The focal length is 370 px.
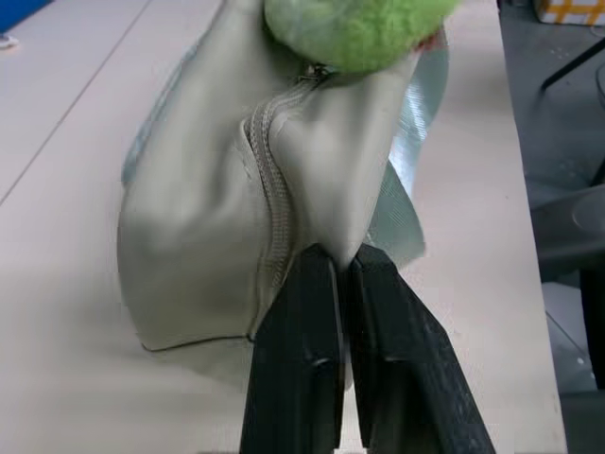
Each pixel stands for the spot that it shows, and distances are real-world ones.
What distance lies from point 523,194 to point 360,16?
0.237 meters

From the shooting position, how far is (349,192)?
0.287ft

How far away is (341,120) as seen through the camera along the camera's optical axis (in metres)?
0.100

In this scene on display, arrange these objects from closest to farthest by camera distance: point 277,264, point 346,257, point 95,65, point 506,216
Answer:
1. point 346,257
2. point 277,264
3. point 506,216
4. point 95,65

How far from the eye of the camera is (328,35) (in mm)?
101

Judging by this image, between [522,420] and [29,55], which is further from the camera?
[29,55]

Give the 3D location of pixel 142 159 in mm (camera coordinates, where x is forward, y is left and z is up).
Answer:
(115, 50, 21)

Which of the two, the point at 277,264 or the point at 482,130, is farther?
the point at 482,130

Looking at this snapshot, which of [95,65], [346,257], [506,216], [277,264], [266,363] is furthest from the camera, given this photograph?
[95,65]

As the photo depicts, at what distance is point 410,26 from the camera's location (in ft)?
0.305

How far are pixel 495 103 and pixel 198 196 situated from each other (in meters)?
0.316

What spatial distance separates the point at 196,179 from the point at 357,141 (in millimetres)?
49

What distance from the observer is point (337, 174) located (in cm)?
9.0

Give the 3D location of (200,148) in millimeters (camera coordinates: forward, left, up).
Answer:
(114, 31, 25)

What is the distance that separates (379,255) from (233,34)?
0.091m

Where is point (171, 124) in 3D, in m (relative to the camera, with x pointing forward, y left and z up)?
(0.116, 0.041, 0.033)

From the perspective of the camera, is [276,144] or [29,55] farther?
[29,55]

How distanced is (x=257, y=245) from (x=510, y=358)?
0.609ft

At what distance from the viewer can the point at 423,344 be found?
0.207 ft

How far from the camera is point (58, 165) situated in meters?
0.289

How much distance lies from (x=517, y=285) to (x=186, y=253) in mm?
217

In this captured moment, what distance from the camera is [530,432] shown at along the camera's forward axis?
19.4cm

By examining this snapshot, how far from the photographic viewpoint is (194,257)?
0.351 ft
